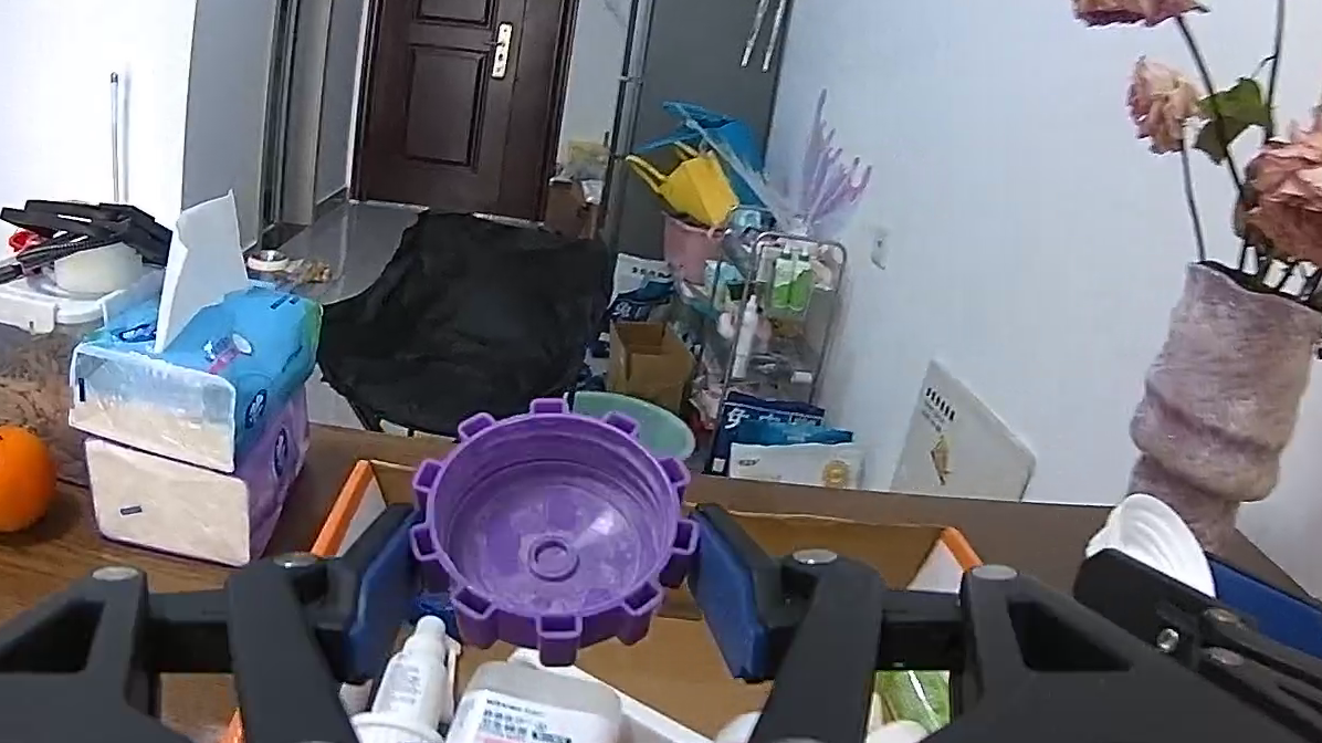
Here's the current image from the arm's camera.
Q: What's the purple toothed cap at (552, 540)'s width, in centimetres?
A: 4.8 centimetres.
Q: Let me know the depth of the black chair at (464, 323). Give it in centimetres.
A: 173.9 centimetres.
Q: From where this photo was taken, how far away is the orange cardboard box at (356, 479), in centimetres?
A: 39.5 centimetres.
